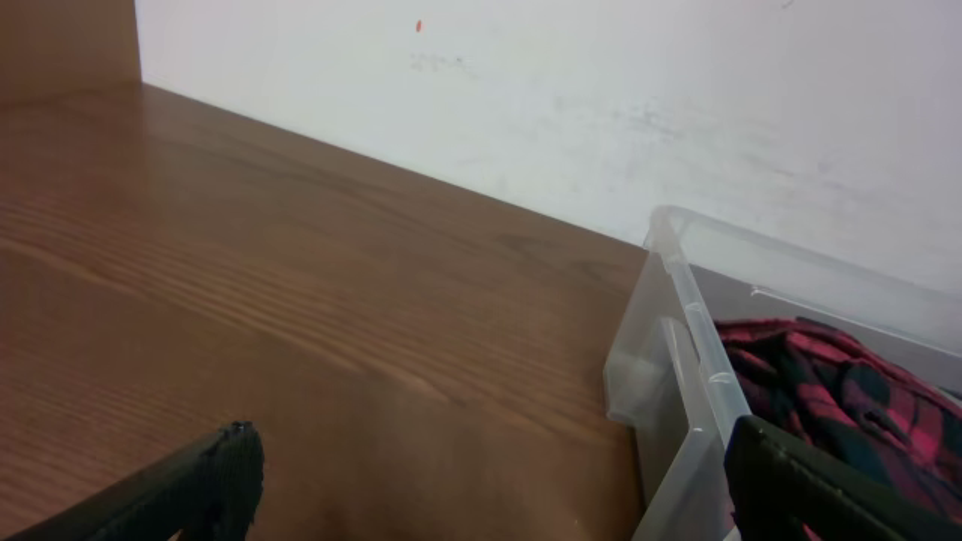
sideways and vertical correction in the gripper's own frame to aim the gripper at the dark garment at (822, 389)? right 18.6 centimeters, down 10.3 centimeters
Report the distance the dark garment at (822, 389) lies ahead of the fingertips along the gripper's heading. 13.9 centimeters
